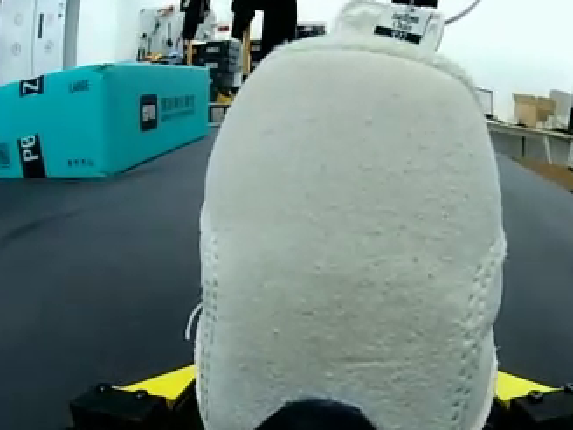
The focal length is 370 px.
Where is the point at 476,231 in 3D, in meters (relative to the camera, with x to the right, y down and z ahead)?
(0.032, 0.003, 0.056)

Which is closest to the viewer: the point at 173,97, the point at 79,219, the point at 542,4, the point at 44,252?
the point at 44,252

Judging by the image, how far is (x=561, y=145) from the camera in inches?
97.12

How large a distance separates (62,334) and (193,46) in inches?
118.87

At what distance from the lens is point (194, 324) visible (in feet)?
0.60

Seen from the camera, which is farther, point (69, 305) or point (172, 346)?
point (69, 305)

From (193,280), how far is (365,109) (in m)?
0.19

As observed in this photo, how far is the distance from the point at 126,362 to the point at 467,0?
11.513 ft

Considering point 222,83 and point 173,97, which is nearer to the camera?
point 173,97

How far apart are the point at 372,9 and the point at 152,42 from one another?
374.7 cm

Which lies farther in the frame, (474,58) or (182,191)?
(474,58)

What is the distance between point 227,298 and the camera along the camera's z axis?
0.209 feet

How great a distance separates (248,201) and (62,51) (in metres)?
3.76

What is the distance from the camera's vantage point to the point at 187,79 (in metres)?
0.68

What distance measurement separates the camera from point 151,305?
0.20 metres

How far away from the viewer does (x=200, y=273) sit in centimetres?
23.6

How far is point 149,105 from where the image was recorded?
0.55m

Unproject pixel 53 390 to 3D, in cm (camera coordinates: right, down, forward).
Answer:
(-10.9, 7.6, 12.8)

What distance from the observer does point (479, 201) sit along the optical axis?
0.06m

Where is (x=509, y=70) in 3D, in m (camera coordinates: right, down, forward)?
(1.933, -1.327, 2.678)

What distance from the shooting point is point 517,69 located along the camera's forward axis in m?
2.65

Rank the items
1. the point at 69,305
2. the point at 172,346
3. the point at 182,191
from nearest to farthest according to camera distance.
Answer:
1. the point at 172,346
2. the point at 69,305
3. the point at 182,191

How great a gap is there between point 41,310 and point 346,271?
0.689ft
